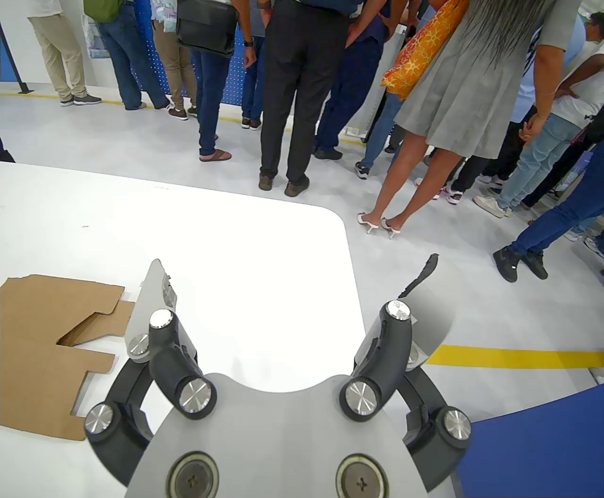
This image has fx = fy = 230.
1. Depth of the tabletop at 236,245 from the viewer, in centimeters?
36.5 cm from the camera.
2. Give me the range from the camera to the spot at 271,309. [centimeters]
It's roughly 29.7 cm from the lens.
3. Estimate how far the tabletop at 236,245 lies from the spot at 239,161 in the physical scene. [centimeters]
Looks like 170.2 cm.
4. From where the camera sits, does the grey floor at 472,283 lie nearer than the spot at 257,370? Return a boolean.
False
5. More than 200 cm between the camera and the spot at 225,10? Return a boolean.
False
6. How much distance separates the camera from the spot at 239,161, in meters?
Somewhere near 1.886 m.
